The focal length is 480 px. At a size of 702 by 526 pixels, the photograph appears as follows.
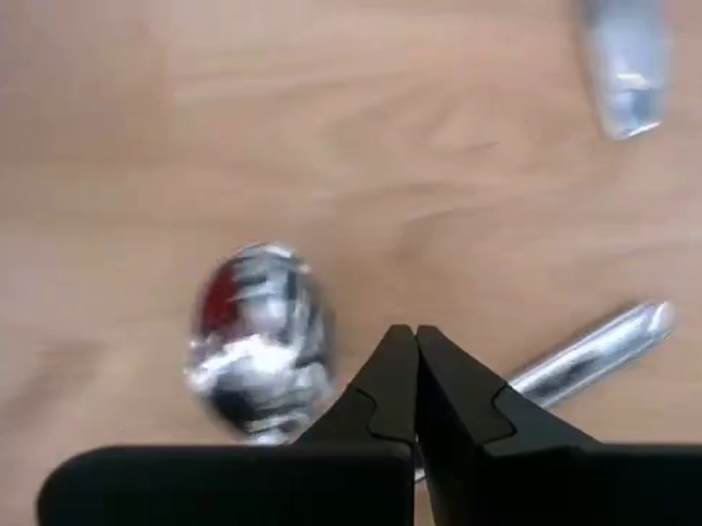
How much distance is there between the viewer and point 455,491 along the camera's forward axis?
69mm

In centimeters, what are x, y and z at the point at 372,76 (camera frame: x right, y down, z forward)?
(0.6, -5.0, 12.8)

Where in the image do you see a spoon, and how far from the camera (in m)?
(258, 344), 0.113 m

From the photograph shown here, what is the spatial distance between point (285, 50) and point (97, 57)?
0.051 metres

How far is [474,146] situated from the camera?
127 millimetres

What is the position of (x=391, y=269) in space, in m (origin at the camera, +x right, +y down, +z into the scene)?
(0.011, 0.002, 0.127)

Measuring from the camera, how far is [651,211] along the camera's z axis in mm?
126

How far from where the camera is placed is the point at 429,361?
84 mm

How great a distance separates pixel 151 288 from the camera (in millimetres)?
129

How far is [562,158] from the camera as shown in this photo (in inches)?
4.98

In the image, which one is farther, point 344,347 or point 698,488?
point 344,347

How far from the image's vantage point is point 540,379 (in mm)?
124

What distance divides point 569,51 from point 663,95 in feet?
0.093

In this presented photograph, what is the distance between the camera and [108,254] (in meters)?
0.130

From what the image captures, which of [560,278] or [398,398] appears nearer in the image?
[398,398]

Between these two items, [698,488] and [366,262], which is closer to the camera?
[698,488]

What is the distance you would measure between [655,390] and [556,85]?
87 millimetres

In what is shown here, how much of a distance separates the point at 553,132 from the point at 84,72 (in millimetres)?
129
